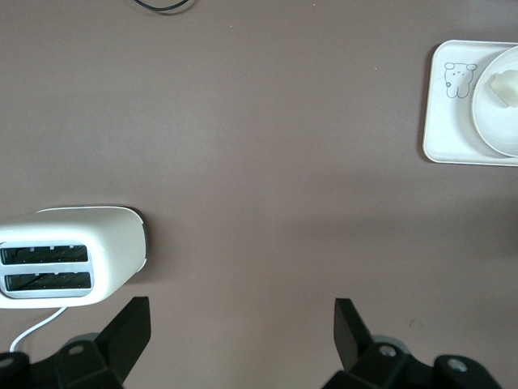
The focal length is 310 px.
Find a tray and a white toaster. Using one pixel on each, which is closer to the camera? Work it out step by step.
Tray: pixel (446, 122), depth ≈ 58.7 cm
White toaster: pixel (73, 256), depth ≈ 48.9 cm
Comparison: 48.9 < 58.7
Answer: white toaster
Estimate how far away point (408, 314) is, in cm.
64.5
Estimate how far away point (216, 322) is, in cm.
64.5
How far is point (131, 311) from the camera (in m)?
0.13
